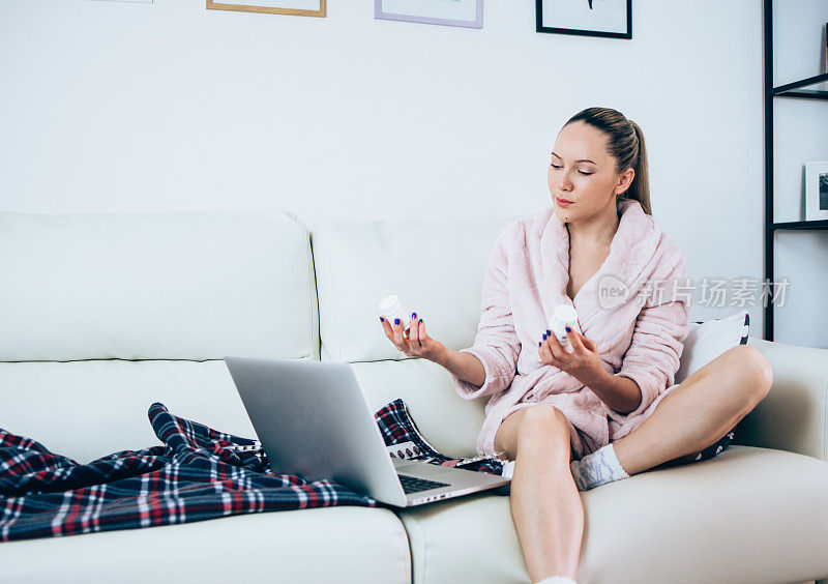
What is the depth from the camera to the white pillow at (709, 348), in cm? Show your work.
Edge pixels: (676, 382), (748, 313)
True size across the line of sight ≈ 19.9 cm
Apparent size = √((748 - 676)² + (382 - 313)²) = 100 px
Focal length ≈ 740 px
Distance from the camera = focal length × true size / apparent size = 740 × 19.9 / 100 = 147.3 cm
